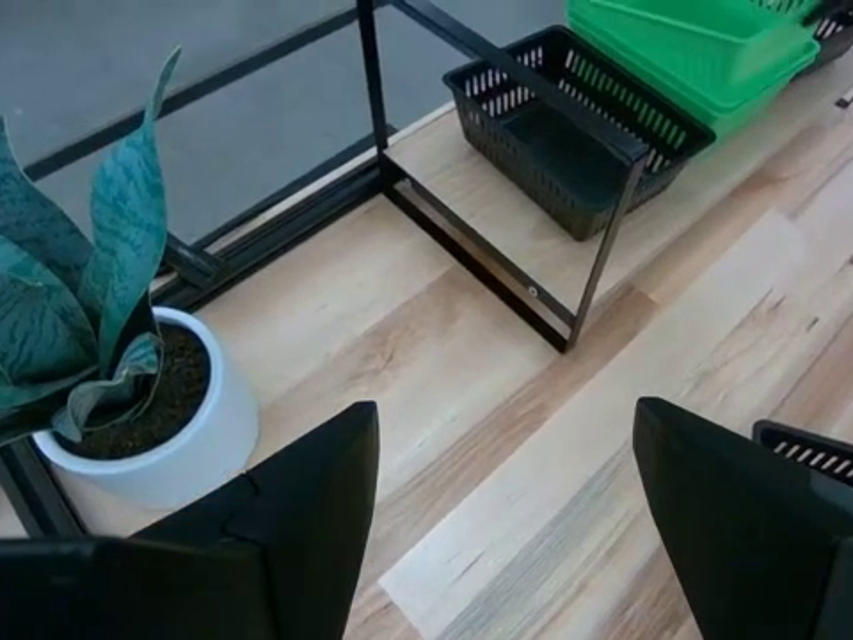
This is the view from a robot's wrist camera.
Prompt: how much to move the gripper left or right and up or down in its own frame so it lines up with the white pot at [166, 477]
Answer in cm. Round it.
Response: Left: 16 cm and down: 12 cm

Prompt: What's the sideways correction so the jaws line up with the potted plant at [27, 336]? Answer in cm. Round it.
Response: Left: 17 cm

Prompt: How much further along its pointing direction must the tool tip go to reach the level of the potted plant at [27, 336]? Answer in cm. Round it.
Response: 11 cm

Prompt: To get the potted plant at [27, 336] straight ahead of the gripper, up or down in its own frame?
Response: Down

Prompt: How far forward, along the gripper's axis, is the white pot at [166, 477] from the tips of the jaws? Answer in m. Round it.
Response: 0.16 m

